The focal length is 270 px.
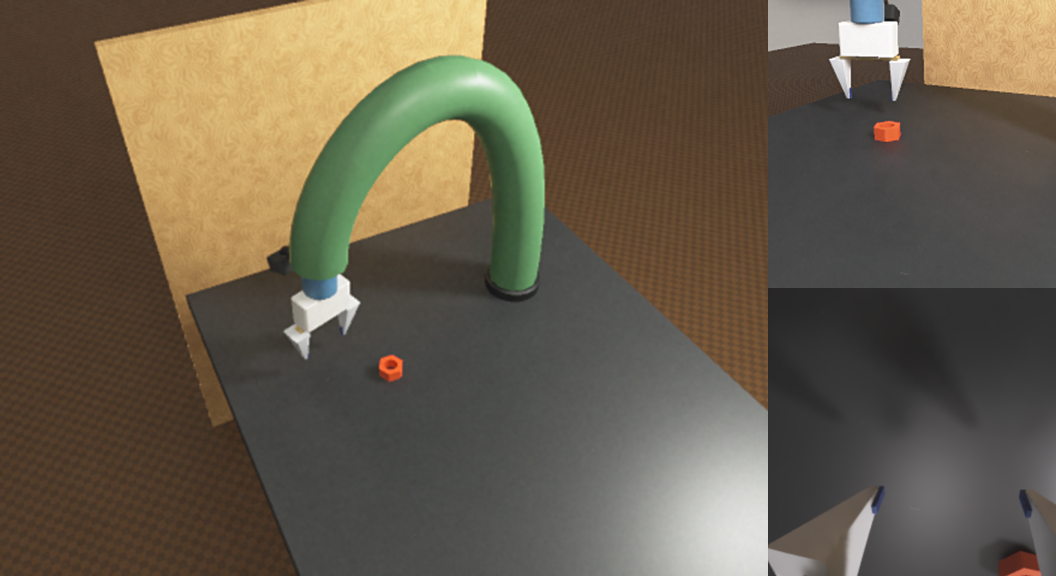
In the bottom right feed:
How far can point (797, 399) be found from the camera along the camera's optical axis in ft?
0.502

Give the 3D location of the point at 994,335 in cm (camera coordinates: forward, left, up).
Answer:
(12.0, -4.0, 4.8)

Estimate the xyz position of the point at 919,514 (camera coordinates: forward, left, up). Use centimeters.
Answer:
(16.7, -0.4, -5.4)

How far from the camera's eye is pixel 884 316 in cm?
12.7

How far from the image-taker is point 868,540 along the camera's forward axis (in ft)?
0.606

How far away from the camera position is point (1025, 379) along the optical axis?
125 mm

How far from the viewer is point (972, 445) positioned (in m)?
0.143

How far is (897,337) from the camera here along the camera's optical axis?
0.425ft

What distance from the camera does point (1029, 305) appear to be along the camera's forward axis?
0.111 meters

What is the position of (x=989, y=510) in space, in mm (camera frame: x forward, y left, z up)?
(157, -48, -50)

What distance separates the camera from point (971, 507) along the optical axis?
0.158 meters

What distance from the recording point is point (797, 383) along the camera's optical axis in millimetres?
149
